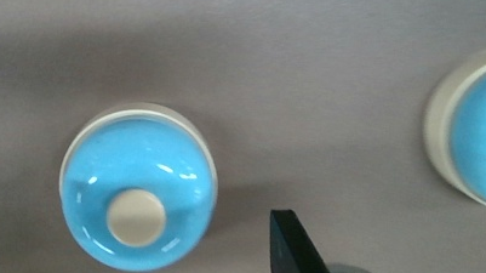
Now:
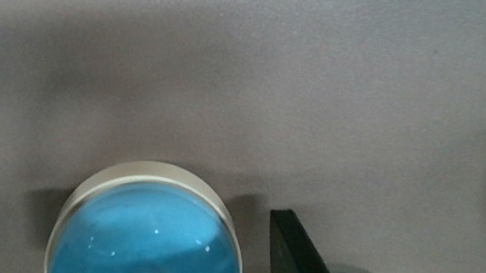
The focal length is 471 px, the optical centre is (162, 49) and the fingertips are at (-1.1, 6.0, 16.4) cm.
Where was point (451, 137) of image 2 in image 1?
[385, 84]
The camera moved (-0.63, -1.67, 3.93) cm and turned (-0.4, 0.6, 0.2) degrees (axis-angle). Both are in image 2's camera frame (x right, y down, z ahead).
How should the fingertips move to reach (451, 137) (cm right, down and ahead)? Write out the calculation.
In image 1: (385, 84)
Lens distortion: small
Corrected for the turn = (385, 84) rotated by (0.4, -0.6, -0.2) degrees = (379, 80)
Shift in x = 379 − 451 = -72 px
Pixels from centre = 379 − 162 = 217 px
Depth = (focal length × move right − pixels from centre × move ahead) ÷ shift = (471 × (-0.63) − 217 × 3.93) ÷ (-72) = (-296.73 − 852.81) ÷ (-72) = -1149.54 ÷ (-72) = 16.0 cm
Right of the camera = (x − centre x) × depth ÷ focal length = (451 − 162) × 16.0 ÷ 471 = 9.8 cm
Down from the camera = (y − centre y) × depth ÷ focal length = (137 − 49) × 16.0 ÷ 471 = 3.0 cm
From the fingertips = (right, down, depth) − fingertips = (9.8, 3.0, 16.0) − (-1.1, 6.0, 16.4) = (10.9, -3.0, -0.4) cm
Between the fingers? no
